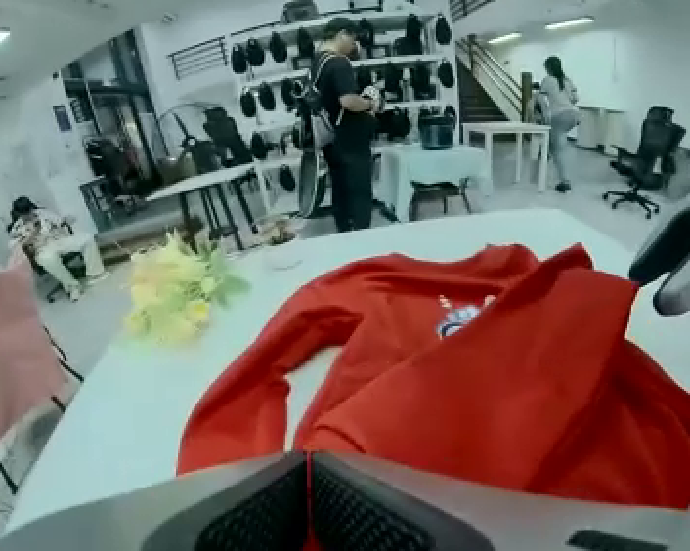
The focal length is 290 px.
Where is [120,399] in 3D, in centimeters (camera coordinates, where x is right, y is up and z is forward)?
(-24.0, -13.1, 24.6)

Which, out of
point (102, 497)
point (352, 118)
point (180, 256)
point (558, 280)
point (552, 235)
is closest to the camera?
point (102, 497)

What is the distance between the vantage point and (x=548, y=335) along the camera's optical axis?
0.778 feet

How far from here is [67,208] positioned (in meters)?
2.969

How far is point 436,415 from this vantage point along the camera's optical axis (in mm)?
182

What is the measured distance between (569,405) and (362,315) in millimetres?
196

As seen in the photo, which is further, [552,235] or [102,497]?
[552,235]

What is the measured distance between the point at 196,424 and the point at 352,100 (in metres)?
1.880

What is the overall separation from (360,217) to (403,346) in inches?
75.27

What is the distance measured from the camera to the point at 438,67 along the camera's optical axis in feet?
8.019

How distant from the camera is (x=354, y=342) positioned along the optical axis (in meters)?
0.254

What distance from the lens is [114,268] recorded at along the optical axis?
2780mm

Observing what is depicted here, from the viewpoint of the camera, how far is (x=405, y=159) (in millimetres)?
2051

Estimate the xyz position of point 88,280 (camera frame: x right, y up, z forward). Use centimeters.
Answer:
(-285.4, 0.7, 260.9)

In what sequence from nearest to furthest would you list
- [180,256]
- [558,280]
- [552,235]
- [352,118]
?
1. [558,280]
2. [180,256]
3. [552,235]
4. [352,118]

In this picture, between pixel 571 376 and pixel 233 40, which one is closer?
pixel 571 376

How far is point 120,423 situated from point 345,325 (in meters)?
0.251

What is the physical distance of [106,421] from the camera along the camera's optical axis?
0.222 m

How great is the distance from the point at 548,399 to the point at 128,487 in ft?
1.124

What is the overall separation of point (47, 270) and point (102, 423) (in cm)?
333.7

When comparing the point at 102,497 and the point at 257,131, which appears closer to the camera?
the point at 102,497

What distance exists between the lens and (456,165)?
2.122 m

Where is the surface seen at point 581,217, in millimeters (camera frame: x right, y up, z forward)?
(2333, 606, 2544)
